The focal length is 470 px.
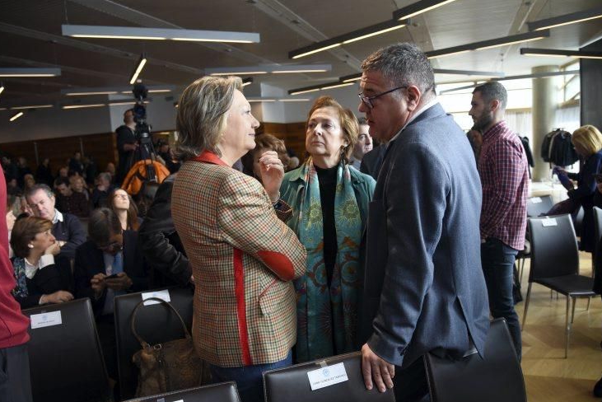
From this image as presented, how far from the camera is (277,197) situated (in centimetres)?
167

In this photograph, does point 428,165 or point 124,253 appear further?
point 124,253

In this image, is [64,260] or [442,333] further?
[64,260]

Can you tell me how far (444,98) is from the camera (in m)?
17.0

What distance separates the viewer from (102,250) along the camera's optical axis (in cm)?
267

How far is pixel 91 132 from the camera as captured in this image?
1639cm

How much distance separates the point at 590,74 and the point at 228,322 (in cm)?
1097

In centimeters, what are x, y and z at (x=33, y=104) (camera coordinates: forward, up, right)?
(1221, 246, -681)

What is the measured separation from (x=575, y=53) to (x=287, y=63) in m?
6.21

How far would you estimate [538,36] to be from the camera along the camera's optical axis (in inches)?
241

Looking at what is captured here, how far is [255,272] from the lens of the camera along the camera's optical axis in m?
1.38

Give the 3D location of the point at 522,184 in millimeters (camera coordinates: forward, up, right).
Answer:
(2677, 92, 1267)

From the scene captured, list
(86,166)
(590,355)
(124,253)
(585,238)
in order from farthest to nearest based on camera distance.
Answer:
(86,166) > (585,238) > (590,355) > (124,253)

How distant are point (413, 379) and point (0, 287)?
128 cm

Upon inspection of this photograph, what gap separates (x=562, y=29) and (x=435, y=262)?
31.4 ft

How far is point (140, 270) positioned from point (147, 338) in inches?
23.7

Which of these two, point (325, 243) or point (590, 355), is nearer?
point (325, 243)

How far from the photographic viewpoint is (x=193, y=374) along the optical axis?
1.81 metres

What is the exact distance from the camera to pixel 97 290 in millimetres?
2531

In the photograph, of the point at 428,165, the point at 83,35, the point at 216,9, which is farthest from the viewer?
the point at 216,9

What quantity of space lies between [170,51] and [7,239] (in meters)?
8.41

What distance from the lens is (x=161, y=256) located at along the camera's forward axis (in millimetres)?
2060

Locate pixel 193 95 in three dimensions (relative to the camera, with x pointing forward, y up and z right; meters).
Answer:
(1.42, 0.31, -0.32)
